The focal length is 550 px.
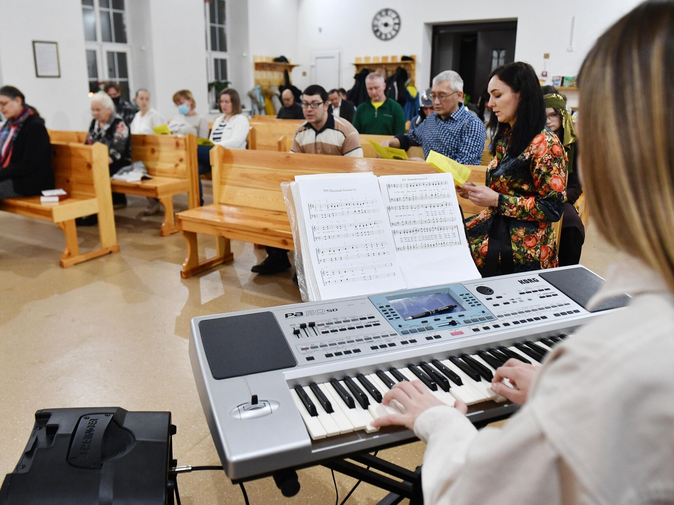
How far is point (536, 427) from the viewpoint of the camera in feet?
1.73

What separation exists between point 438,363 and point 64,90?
23.6 ft

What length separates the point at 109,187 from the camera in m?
4.20

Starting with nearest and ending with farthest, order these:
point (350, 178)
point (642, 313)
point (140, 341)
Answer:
point (642, 313) < point (350, 178) < point (140, 341)

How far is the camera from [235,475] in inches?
31.6

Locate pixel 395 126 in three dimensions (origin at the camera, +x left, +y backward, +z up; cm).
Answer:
(-53, -498, 114)

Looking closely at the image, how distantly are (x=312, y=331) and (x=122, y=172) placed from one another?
13.9ft

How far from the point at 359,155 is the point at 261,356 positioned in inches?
110

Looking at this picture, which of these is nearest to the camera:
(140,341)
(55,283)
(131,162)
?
(140,341)

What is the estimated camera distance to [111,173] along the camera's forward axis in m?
4.90

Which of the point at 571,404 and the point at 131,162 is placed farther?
the point at 131,162

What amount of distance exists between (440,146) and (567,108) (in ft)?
2.46

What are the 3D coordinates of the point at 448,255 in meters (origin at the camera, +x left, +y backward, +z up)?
(-0.31, -1.55, -0.01)

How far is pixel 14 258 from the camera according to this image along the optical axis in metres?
4.01

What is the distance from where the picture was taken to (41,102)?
261 inches

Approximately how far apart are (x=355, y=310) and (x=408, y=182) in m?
0.49

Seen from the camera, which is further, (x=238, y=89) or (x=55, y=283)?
(x=238, y=89)

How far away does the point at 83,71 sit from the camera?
7.05 metres

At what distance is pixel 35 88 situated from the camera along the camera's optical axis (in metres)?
6.54

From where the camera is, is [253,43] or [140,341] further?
[253,43]

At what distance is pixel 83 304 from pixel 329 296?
238 cm

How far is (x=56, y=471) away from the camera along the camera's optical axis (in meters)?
1.01

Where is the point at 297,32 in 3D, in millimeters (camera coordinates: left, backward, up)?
(797, -11029, 4424)
